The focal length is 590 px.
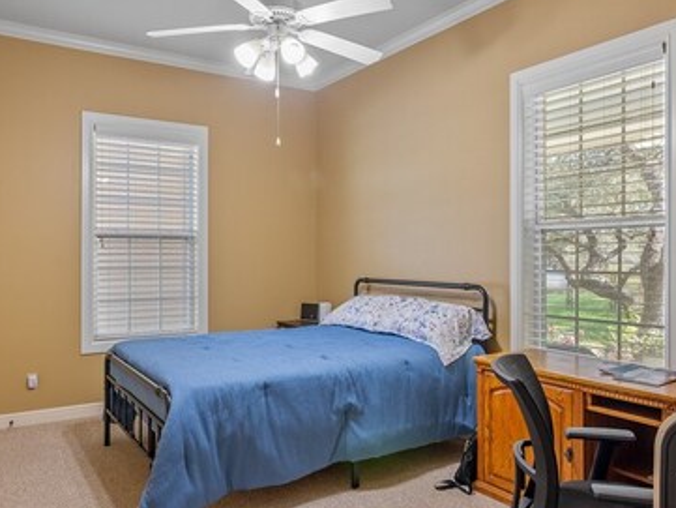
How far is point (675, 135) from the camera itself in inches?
115

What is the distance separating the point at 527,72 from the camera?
12.0 ft

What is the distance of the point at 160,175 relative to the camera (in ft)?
16.6

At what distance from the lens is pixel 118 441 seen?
161 inches

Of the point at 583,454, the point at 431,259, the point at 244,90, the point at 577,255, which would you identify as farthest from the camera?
the point at 244,90

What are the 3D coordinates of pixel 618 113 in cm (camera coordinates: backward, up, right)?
(-323, 76, 153)

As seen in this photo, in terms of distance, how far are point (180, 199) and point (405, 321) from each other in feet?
7.70

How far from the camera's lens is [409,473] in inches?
139

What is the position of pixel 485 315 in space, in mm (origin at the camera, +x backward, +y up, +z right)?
(-3913, -419, 991)

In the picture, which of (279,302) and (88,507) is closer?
(88,507)

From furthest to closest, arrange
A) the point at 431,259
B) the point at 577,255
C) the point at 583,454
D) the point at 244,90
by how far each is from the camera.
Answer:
the point at 244,90 > the point at 431,259 > the point at 577,255 > the point at 583,454

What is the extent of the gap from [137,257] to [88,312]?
593 millimetres

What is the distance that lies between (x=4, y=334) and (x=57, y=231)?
2.84 ft

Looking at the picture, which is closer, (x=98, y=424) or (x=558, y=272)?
(x=558, y=272)

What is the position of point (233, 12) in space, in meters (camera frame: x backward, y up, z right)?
(-4.19, 1.68, -0.73)

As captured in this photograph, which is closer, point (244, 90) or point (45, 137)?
point (45, 137)

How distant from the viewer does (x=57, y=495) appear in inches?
125

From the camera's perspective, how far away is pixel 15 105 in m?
4.46

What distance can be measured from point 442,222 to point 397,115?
3.39 feet

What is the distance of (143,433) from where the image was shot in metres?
3.26

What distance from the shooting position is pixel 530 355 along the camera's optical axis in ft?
10.9

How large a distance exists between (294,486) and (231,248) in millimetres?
2591

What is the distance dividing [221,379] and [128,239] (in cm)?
245
